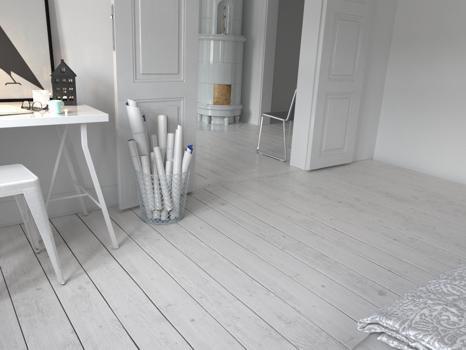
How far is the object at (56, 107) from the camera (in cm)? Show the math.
Edges: (47, 103), (64, 103)
Actual size ≈ 8.2 cm
Size in pixels = 64 - 47 = 17 px
Focal length ≈ 400 px
Distance = focal length × actual size / size in pixels = 400 × 8.2 / 17 = 192.9 cm
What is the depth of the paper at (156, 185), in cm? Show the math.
Edges: (153, 152), (157, 218)
Actual size ≈ 43.9 cm
Size in pixels = √((157 - 153)² + (218 - 152)²) = 66 px
Distance = focal length × actual size / size in pixels = 400 × 43.9 / 66 = 266.1 cm
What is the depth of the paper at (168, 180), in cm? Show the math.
Edges: (170, 160), (164, 220)
Actual size ≈ 40.9 cm
Size in pixels = √((170 - 164)² + (220 - 160)²) = 60 px
Distance = focal length × actual size / size in pixels = 400 × 40.9 / 60 = 272.7 cm
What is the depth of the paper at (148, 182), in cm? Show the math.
Edges: (144, 154), (152, 210)
Actual size ≈ 36.9 cm
Size in pixels = √((152 - 144)² + (210 - 154)²) = 57 px
Distance = focal length × actual size / size in pixels = 400 × 36.9 / 57 = 258.9 cm
